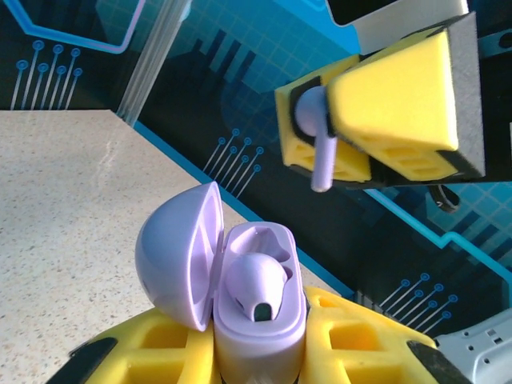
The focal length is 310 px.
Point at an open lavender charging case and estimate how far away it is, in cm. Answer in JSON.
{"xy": [260, 340], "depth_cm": 5.9}
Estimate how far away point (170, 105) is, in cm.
78.8
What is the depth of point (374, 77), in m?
0.089
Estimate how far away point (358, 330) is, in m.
0.068
